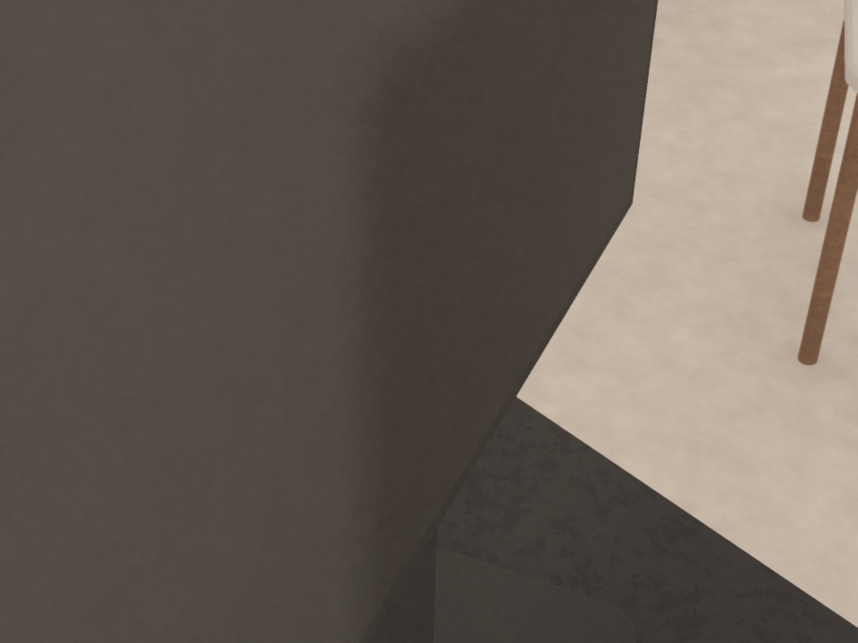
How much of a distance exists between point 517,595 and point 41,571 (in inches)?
19.01

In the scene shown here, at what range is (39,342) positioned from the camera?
1.038 ft

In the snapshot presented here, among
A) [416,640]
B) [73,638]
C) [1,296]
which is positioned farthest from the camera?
[416,640]

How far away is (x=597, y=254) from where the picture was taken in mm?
817

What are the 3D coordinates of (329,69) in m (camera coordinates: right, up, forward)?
(-0.028, 0.071, 0.418)

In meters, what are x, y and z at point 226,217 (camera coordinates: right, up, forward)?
(-0.052, 0.027, 0.383)

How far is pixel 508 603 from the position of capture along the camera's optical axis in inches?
31.18

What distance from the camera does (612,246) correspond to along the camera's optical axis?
2.335 m

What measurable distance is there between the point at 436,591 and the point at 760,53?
2272mm

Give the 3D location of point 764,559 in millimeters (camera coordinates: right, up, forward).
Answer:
(410, -291, 1805)

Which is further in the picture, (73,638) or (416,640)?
(416,640)

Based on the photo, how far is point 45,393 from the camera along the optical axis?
0.324 meters

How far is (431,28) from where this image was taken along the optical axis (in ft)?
1.590

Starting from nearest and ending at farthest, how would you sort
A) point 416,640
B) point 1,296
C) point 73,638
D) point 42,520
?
point 1,296 < point 42,520 < point 73,638 < point 416,640

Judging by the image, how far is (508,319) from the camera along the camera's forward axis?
673 millimetres

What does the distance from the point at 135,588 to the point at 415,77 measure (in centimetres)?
19.1

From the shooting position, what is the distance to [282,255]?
42.2 cm

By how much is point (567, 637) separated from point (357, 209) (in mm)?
380

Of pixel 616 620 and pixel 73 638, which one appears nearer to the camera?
pixel 73 638

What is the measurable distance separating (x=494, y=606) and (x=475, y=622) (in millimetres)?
15

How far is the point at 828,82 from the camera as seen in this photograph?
2.783 metres

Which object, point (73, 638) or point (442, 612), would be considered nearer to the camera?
point (73, 638)

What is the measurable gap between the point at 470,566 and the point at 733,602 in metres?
0.145
